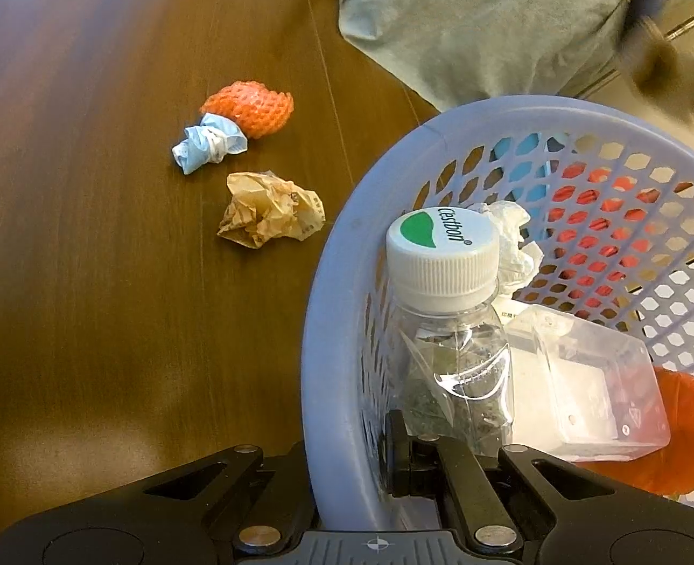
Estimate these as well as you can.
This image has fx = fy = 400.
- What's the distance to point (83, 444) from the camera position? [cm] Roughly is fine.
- about 16 centimeters
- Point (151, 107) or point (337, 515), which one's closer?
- point (337, 515)
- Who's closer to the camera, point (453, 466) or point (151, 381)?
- point (453, 466)
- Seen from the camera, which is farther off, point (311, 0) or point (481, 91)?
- point (481, 91)
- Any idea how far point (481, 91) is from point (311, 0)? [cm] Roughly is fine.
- about 31 centimeters
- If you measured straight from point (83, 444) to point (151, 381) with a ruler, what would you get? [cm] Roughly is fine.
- about 6 centimeters
